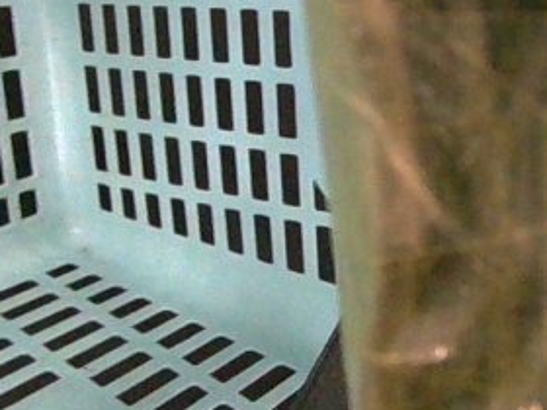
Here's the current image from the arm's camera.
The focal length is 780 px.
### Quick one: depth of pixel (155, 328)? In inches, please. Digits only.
12.5

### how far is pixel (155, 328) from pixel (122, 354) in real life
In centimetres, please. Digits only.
1.8

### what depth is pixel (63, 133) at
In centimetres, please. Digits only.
35.6

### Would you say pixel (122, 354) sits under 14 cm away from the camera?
No

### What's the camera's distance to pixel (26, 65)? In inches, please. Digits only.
13.4

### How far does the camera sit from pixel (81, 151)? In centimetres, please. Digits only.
35.6

